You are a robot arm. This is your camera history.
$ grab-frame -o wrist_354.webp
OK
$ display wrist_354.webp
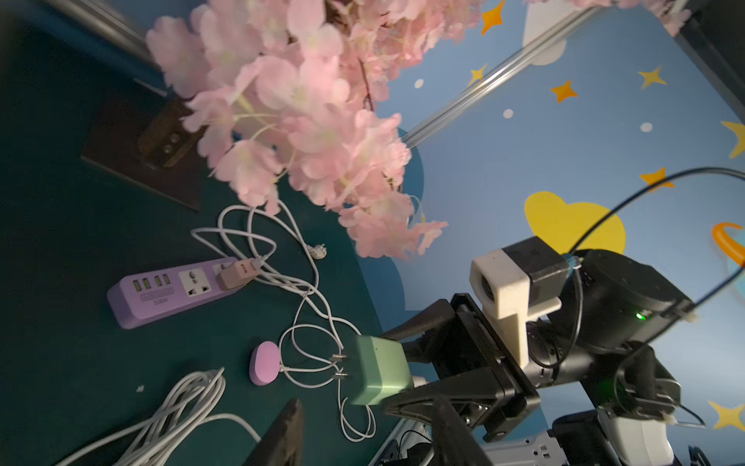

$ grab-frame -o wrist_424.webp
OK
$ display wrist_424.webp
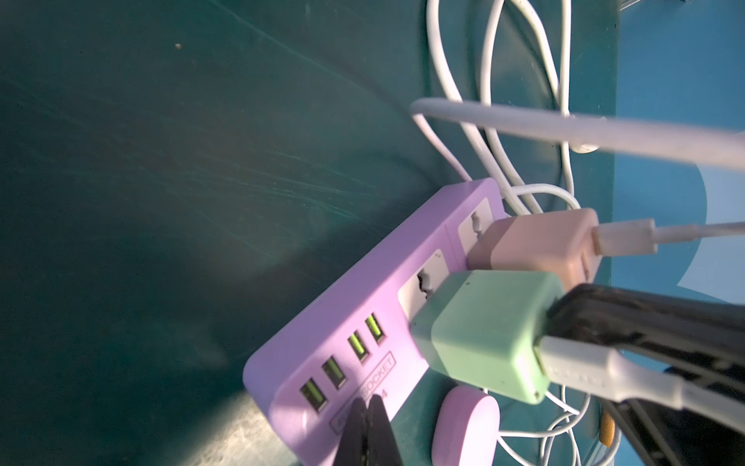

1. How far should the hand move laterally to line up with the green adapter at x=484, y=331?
Right by 1.7 in.
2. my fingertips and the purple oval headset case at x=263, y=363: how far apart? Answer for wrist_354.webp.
Approx. 13.8 in.
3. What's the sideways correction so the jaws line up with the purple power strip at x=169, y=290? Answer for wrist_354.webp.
Left by 9.4 in.
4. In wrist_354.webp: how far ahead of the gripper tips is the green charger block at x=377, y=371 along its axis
Approx. 2.3 in.
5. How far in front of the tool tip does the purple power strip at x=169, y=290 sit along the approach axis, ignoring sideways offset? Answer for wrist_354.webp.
Approx. 7.9 in.
